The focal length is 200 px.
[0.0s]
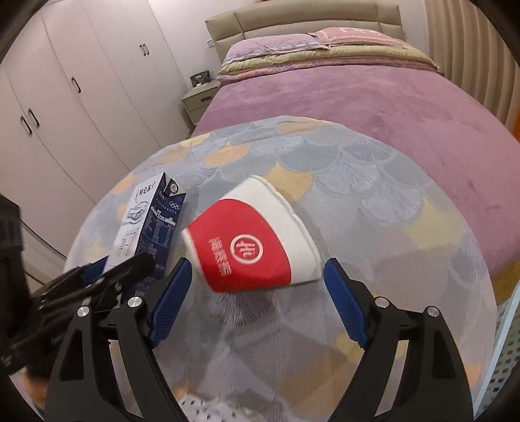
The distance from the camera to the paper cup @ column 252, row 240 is 120mm.
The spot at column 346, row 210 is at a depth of 149mm.
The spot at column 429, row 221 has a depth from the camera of 118mm.
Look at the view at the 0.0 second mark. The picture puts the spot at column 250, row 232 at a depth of 124mm.
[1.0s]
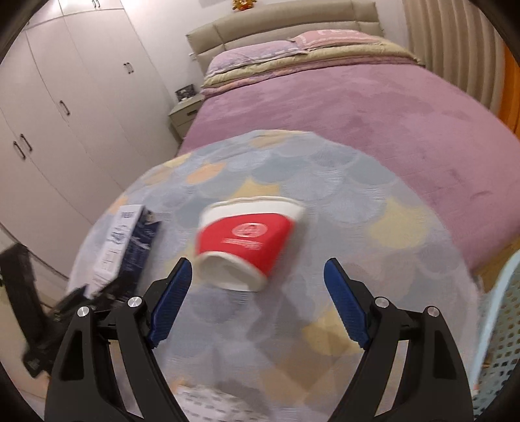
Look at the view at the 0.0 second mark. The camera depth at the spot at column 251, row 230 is 125mm.
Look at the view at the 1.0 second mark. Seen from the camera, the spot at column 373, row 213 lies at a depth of 152mm.
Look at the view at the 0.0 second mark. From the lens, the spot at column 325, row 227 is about 147mm away.
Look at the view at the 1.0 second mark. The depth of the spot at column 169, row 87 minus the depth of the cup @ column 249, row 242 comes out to 1630mm.
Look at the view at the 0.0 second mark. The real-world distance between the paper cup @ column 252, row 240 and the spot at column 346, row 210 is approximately 81mm.
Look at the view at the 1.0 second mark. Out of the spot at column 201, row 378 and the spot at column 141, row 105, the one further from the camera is the spot at column 141, row 105.
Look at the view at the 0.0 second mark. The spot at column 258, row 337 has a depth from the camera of 115mm.
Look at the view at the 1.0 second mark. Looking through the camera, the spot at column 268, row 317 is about 135mm away.
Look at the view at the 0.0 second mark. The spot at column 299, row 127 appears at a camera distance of 229mm.
